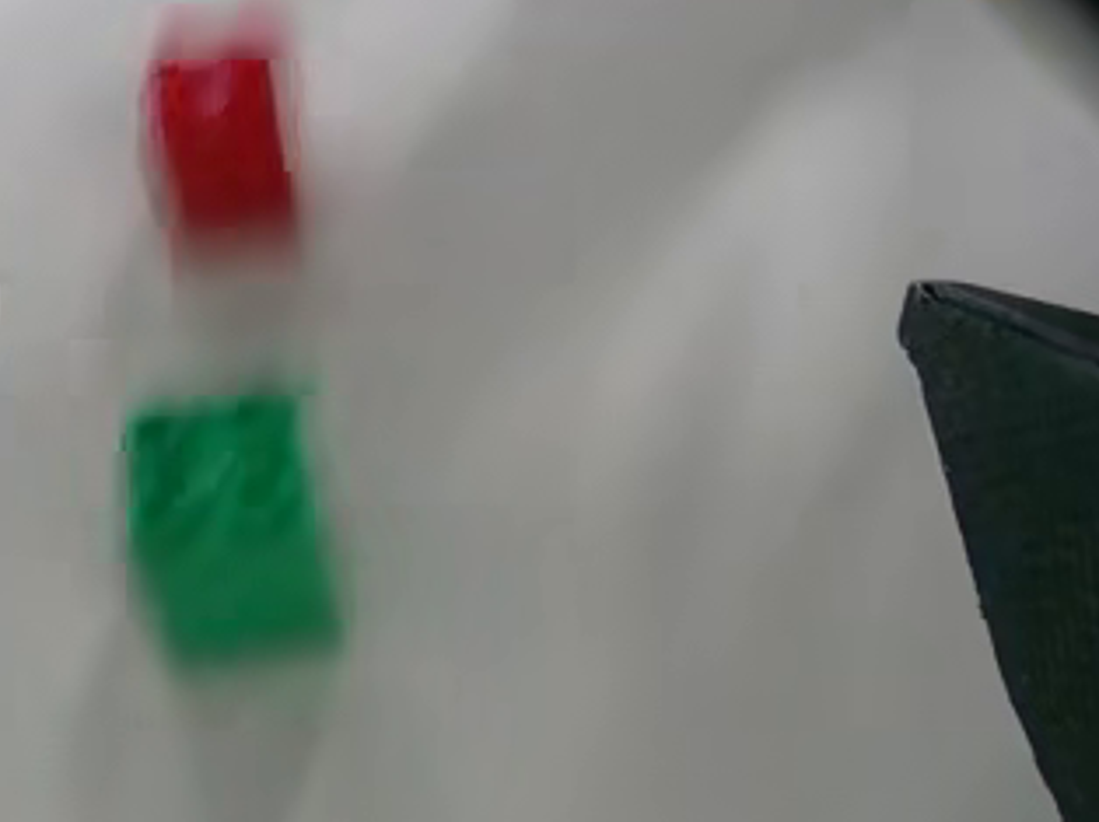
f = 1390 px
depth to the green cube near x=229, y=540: 22.2 centimeters.
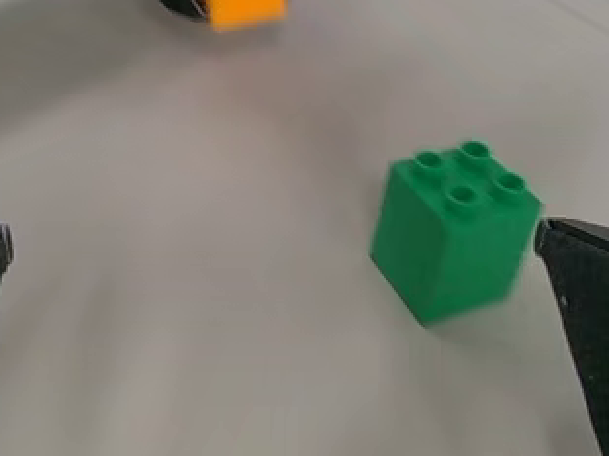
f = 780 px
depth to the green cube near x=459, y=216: 20.4 centimeters.
